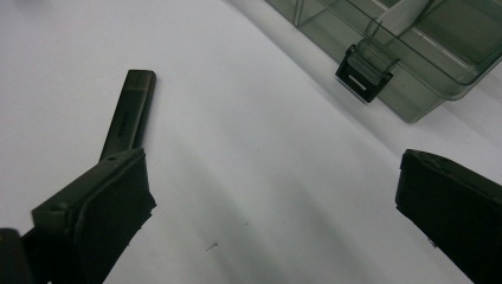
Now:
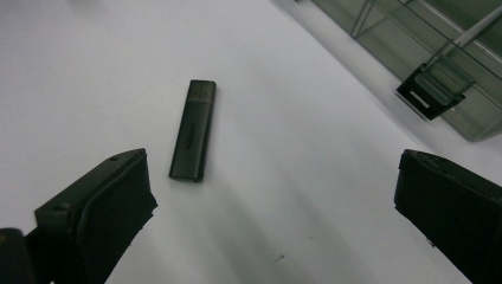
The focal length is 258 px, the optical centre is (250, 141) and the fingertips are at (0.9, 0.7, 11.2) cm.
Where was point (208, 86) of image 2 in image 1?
[147, 76]
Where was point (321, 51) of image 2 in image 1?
[264, 40]
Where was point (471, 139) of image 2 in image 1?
[409, 120]
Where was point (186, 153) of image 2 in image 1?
[117, 141]
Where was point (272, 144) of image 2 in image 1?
[211, 132]
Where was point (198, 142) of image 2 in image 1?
[132, 130]
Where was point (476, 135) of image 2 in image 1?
[413, 116]
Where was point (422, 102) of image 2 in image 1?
[359, 85]
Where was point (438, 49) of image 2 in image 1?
[365, 29]
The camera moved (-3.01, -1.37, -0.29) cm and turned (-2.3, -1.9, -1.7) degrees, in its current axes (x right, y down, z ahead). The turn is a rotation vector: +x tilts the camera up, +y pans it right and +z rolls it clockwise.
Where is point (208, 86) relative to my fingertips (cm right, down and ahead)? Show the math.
In image 1: (147, 76)
Lens distortion: small
With the camera's turn undone = (147, 76) rotated by (2.3, 1.9, 1.7) degrees = (158, 63)
Shift in x = 158 - 208 = -50 px
Pixels from centre = 158 - 250 = -92 px
Depth = (focal length * move right - pixels from centre * move ahead) / shift = (258 * (-3.01) - (-92) * (-0.29)) / (-50) = (-776.58 - 26.68) / (-50) = -803.26 / (-50) = 16.1 cm
Right of the camera = (x - centre x) * depth / focal length = (208 - 250) * 16.1 / 258 = -2.6 cm
Down from the camera = (y - centre y) * depth / focal length = (86 - 141) * 16.1 / 258 = -3.4 cm
From the fingertips = (right, down, depth) - fingertips = (-2.6, -3.4, 16.1) - (0.9, 0.7, 11.2) = (-3.5, -4.1, 4.9) cm
Between the fingers? no
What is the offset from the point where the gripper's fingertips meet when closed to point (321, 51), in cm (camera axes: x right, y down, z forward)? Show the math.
In image 1: (264, 40)
Lens distortion: small
With the camera's turn undone = (264, 40) rotated by (2.3, 1.9, 1.7) degrees = (276, 28)
Shift in x = 276 - 321 = -45 px
Pixels from centre = 276 - 250 = 26 px
Depth = (focal length * move right - pixels from centre * move ahead) / shift = (258 * (-3.01) - 26 * (-0.29)) / (-45) = (-776.58 - (-7.54)) / (-45) = -769.04 / (-45) = 17.1 cm
Right of the camera = (x - centre x) * depth / focal length = (321 - 250) * 17.1 / 258 = 4.7 cm
Down from the camera = (y - centre y) * depth / focal length = (51 - 141) * 17.1 / 258 = -6.0 cm
From the fingertips = (right, down, depth) - fingertips = (4.7, -6.0, 17.1) - (0.9, 0.7, 11.2) = (3.8, -6.7, 5.9) cm
Between the fingers? no
